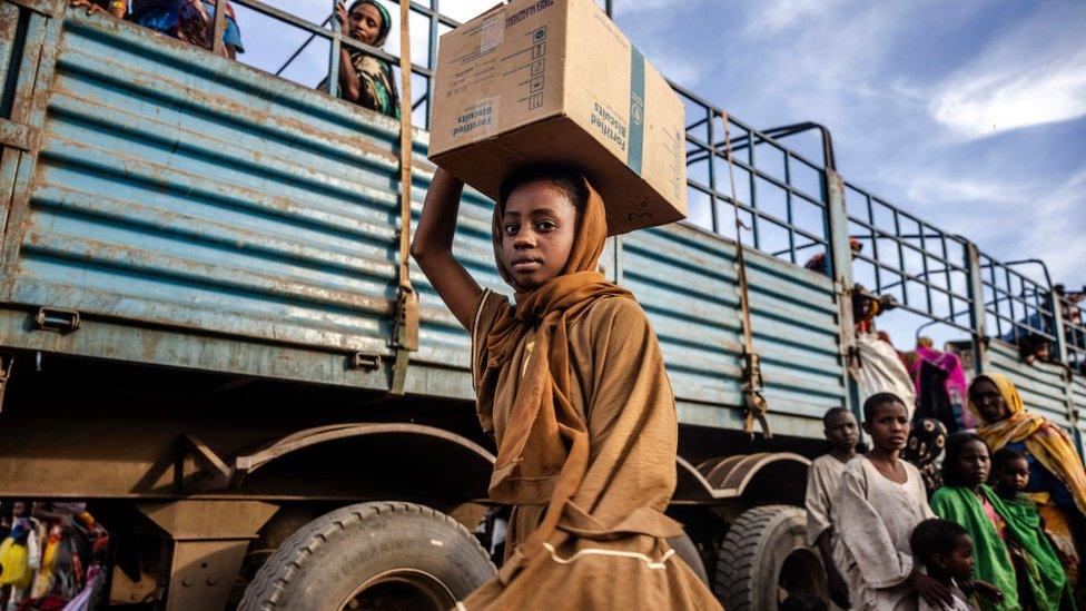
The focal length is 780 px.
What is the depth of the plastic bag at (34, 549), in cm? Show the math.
Opposite edges: (35, 529), (33, 569)
True size ≈ 37.0 cm
Size in the image = sqrt((35 - 33)^2 + (569 - 529)^2) = 40 px
Depth = focal length * true size / size in the image = 780 * 37.0 / 40 = 721.5 cm
